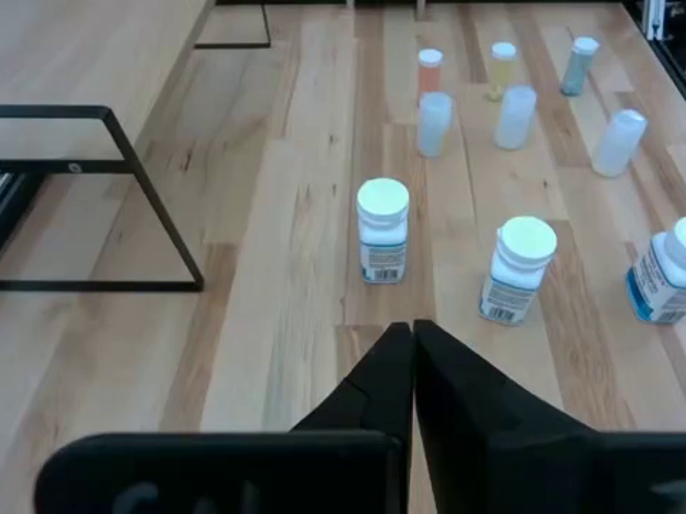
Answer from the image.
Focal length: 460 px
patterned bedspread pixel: not in view
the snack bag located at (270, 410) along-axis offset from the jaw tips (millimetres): snack bag not visible
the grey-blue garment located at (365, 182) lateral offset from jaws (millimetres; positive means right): grey-blue garment not found
